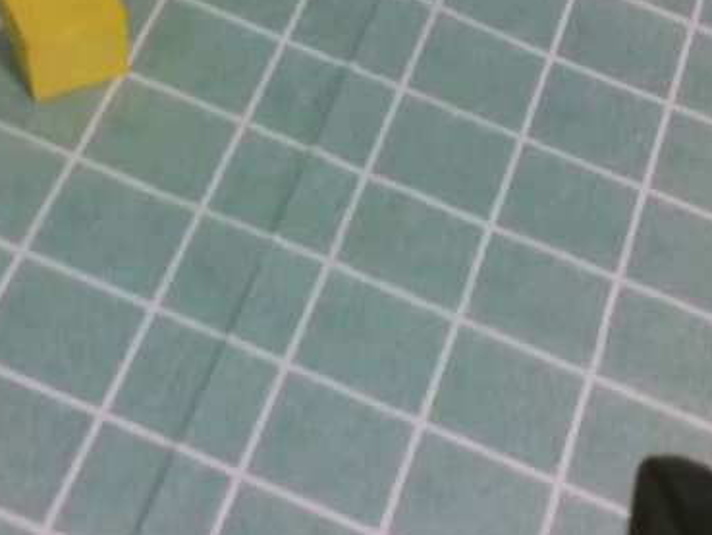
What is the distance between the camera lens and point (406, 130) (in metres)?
0.449

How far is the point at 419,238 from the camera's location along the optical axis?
432 millimetres

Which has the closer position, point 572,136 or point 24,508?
point 24,508

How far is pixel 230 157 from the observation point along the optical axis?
1.397 feet

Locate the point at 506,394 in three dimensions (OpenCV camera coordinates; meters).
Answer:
(0.052, 0.044, 0.417)

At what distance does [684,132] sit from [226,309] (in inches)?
8.00

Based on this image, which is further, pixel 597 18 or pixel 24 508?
pixel 597 18

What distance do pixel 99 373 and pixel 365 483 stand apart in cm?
9.6

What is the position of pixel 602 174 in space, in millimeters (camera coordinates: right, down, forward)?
(95, -36, 463)

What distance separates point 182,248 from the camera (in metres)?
0.407

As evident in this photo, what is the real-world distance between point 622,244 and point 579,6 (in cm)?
10.7

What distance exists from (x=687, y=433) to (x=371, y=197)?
13.9 centimetres

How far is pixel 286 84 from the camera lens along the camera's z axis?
0.444 metres

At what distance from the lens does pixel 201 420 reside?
0.387 m

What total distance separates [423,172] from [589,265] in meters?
0.070

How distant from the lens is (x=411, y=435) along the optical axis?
40.3cm

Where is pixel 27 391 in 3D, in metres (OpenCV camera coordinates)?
(-0.108, 0.041, 0.377)

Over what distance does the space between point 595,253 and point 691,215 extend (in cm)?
4.6

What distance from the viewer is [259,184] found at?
42.4 cm

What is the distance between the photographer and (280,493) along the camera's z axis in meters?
0.385
